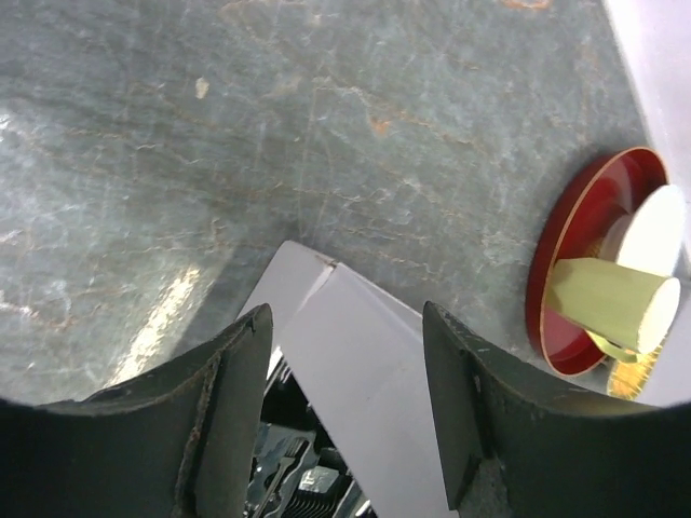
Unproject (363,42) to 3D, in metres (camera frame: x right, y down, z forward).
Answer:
(0.008, -0.145, 0.280)

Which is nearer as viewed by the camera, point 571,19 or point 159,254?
point 159,254

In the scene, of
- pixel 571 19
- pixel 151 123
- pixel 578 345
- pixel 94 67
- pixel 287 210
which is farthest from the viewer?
pixel 578 345

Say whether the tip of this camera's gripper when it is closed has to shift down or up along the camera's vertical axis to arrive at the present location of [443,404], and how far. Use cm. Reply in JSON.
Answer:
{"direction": "down", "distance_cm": 2.1}

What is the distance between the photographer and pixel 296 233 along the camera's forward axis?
292 millimetres

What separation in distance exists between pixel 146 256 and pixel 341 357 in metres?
0.130

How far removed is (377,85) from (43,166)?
0.206 meters

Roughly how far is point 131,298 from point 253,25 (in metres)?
0.171

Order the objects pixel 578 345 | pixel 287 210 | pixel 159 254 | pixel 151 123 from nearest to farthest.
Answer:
pixel 151 123 < pixel 159 254 < pixel 287 210 < pixel 578 345

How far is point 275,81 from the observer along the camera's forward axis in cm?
25.5

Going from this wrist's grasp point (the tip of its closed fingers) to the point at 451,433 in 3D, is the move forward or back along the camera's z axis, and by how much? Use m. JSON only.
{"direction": "back", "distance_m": 0.043}

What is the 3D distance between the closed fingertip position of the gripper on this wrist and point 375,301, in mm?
60

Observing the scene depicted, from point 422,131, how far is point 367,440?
241mm

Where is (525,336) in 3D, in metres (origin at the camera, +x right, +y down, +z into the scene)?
(0.210, 0.091, 0.510)

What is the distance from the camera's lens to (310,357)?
0.213m

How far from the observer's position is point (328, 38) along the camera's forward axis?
10.46 inches

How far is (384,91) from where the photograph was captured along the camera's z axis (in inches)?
11.82

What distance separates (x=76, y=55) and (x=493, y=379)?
0.230 m

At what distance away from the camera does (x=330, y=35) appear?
0.266 metres

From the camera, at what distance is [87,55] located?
0.657 ft

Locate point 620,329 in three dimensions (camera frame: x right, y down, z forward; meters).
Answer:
(0.266, 0.068, 0.415)

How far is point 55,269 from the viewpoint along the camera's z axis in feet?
0.713

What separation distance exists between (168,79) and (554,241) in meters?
0.392

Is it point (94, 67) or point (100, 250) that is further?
point (100, 250)

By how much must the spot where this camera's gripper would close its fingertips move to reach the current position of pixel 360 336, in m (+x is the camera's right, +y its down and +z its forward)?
(0.006, 0.017, 0.051)

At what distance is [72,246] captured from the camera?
219mm

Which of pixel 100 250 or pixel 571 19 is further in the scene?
pixel 571 19
